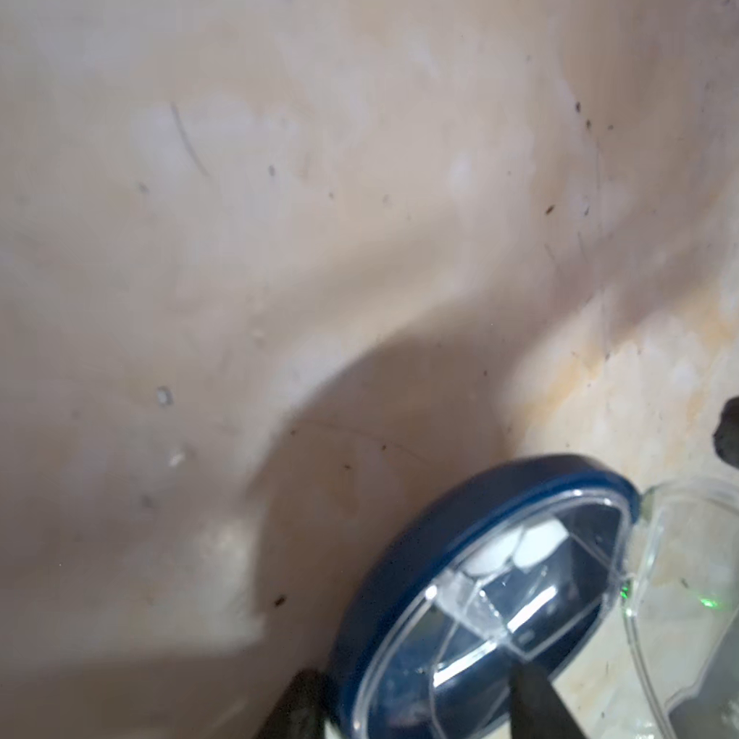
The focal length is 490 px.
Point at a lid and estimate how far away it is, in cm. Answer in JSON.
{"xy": [555, 503], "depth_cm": 9.1}
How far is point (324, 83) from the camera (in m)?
0.072
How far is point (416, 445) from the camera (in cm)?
10.0
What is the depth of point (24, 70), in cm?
5.2
